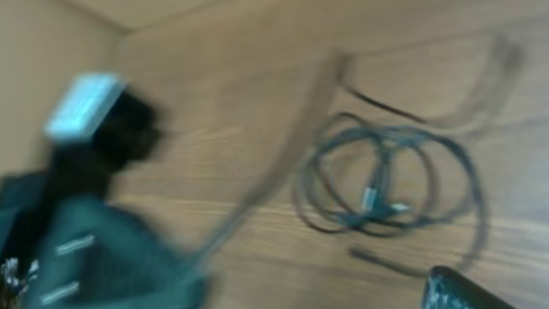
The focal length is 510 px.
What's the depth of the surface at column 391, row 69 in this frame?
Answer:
Maybe 0.659 metres.
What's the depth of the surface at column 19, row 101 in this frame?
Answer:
Maybe 0.988 metres.
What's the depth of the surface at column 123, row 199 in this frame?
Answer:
Maybe 0.994 metres.
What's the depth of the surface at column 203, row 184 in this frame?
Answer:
Maybe 0.843 metres.
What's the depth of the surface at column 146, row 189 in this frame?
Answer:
Maybe 0.947 metres.
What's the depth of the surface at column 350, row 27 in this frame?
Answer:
Maybe 0.720 metres.
